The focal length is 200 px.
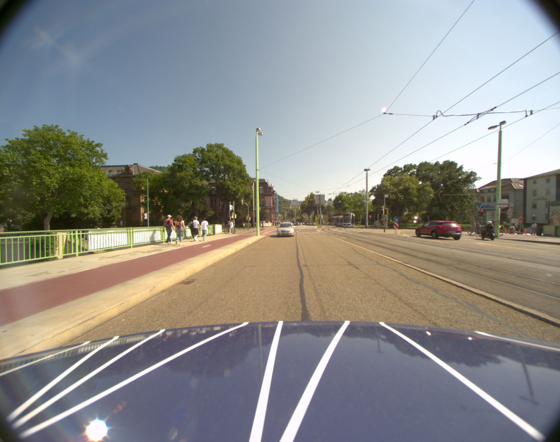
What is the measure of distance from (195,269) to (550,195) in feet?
339

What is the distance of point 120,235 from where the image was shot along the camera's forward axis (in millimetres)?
9496

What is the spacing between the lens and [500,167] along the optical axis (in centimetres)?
1837

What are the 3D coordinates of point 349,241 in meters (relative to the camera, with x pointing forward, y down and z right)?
(14.43, 1.35, 4.98)

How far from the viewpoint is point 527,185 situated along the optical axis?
66.5m

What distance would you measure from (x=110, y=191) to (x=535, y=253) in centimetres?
4836

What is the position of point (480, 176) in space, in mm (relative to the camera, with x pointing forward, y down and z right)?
(54239, -12992, 55095)

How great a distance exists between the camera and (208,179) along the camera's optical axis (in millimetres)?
50669

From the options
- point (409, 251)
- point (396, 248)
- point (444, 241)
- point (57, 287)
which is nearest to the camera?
point (57, 287)

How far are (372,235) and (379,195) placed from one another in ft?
115

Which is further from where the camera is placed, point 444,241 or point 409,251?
point 444,241

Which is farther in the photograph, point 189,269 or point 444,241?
point 444,241

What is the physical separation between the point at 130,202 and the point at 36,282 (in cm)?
6621

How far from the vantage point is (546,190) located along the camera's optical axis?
62.2m

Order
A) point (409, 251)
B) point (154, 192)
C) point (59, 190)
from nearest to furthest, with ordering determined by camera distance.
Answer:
point (409, 251)
point (59, 190)
point (154, 192)

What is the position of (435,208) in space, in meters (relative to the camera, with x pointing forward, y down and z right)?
(55.36, -4.04, 43.43)

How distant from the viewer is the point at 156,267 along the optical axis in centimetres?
656

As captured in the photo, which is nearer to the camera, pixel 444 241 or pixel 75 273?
pixel 75 273

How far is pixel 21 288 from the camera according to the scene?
454 cm

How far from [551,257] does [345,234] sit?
14.5 m

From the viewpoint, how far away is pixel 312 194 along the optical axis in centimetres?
7875

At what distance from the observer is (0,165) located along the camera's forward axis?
21.1 m

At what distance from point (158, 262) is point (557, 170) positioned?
106518 millimetres
